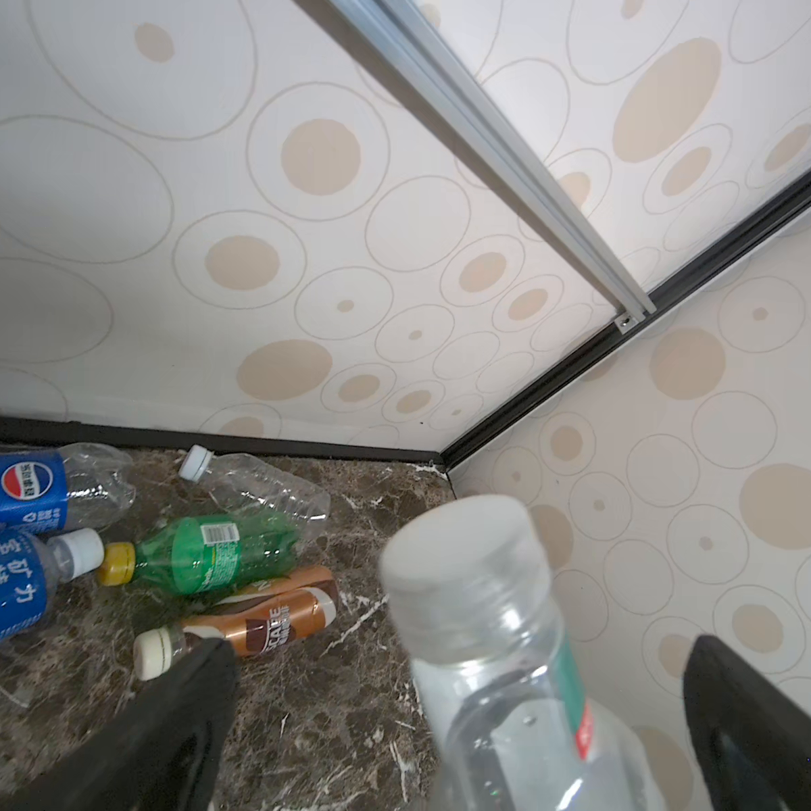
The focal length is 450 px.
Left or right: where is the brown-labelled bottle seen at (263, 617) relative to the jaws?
left
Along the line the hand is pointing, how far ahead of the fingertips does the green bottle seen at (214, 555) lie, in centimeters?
23.8
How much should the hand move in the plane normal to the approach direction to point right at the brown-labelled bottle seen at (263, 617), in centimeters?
16.6 to the left, 24.6 down
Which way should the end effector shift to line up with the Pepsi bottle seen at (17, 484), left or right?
left
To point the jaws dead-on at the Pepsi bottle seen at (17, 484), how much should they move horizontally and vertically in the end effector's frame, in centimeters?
30.6 to the left, 10.1 down
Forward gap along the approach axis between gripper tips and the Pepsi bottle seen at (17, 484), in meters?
0.204
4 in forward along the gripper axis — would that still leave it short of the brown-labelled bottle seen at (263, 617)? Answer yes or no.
yes
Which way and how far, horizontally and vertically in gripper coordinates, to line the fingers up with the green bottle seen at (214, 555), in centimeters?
20.6 to the left, 19.6 down
